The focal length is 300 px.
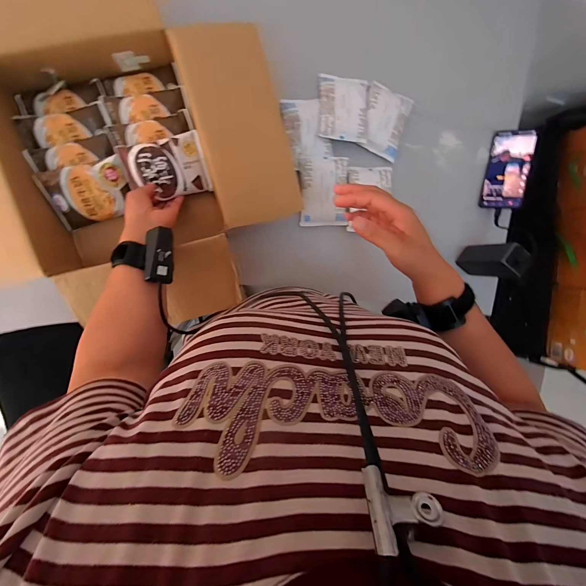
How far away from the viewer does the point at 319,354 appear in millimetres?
254

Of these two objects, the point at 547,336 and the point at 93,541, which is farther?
the point at 547,336

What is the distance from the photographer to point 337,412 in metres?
0.22

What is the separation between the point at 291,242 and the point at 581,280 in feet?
3.43

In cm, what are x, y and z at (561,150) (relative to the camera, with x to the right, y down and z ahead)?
(94.7, -50.3, 105.7)

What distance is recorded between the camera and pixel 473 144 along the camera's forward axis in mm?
642

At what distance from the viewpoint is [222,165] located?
46.1 centimetres

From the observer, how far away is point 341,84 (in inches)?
22.69

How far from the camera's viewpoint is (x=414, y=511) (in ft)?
0.49

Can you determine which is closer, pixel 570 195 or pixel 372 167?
pixel 372 167

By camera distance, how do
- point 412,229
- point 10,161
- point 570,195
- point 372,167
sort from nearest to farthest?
point 412,229 → point 10,161 → point 372,167 → point 570,195

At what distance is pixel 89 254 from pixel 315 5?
1037 mm

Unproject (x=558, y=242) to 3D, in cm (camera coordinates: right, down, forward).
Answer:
(96.0, -18.2, 108.0)

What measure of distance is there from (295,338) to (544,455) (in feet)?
0.64

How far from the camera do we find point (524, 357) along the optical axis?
114.4cm

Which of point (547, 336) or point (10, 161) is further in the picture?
point (547, 336)

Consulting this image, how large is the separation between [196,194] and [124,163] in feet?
0.40

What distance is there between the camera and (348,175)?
0.60 metres

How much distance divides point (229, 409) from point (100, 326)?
0.799 ft

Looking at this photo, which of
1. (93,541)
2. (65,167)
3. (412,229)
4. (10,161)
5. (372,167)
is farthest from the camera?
(372,167)

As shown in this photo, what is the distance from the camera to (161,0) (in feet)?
2.85

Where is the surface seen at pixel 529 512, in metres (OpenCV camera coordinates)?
(0.135, 0.125, 0.171)

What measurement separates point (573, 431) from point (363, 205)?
0.997 ft
